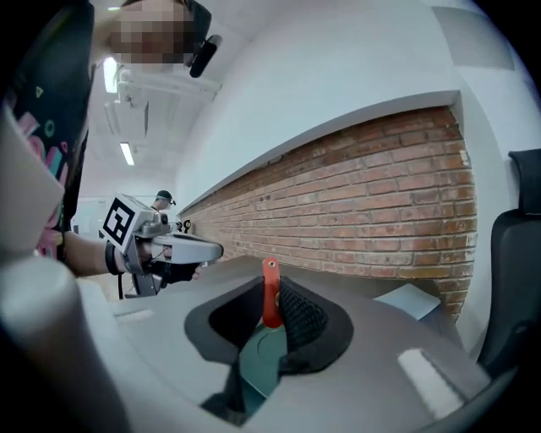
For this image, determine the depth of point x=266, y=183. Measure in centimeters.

Looks like 84.8 cm.

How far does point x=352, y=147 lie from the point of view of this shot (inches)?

Maybe 18.5 in.

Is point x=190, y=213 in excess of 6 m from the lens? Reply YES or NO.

NO.

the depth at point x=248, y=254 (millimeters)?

Somewhere near 1026 mm.

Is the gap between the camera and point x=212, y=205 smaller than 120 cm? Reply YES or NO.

NO.

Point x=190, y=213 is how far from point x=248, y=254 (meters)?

Best guess: 2.289 m.

